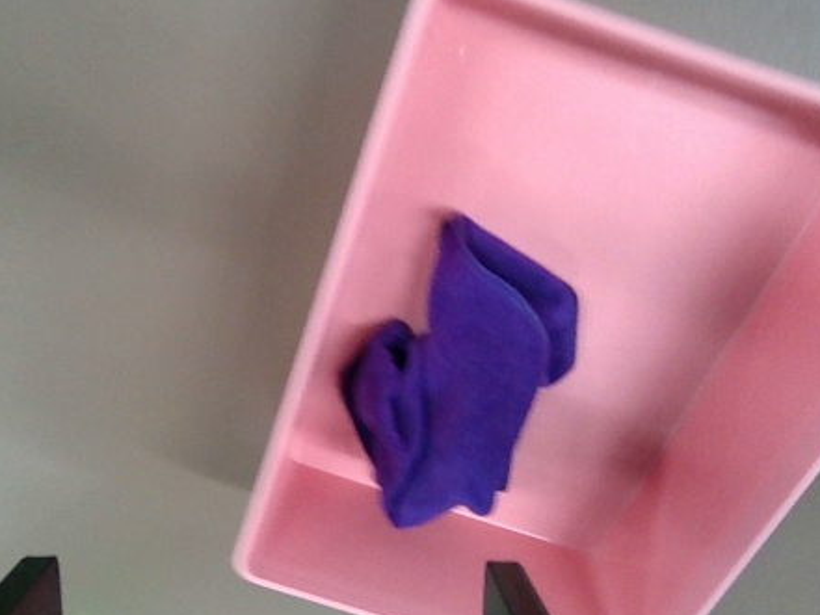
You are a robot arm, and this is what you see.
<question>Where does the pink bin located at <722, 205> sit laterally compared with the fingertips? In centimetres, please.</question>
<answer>right: 22.1</answer>
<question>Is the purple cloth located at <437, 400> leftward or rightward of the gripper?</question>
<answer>right</answer>
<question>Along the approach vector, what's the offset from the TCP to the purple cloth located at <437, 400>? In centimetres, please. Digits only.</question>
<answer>22.6</answer>
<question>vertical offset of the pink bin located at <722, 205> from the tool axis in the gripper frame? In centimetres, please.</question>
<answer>up: 9.2</answer>
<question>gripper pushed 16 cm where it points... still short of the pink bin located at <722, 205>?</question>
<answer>yes</answer>
